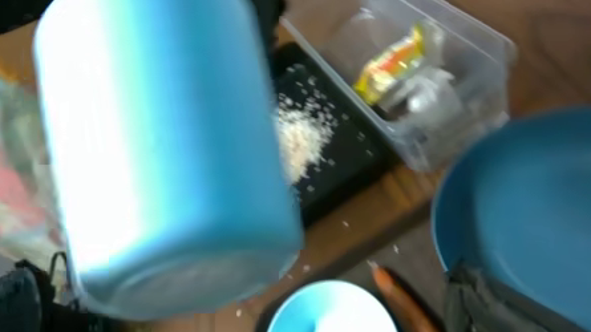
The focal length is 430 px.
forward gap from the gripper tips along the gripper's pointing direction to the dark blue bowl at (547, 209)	24.0cm.
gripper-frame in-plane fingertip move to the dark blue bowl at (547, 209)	26.8cm right, 12.9cm down.
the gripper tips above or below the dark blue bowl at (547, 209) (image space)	Below.
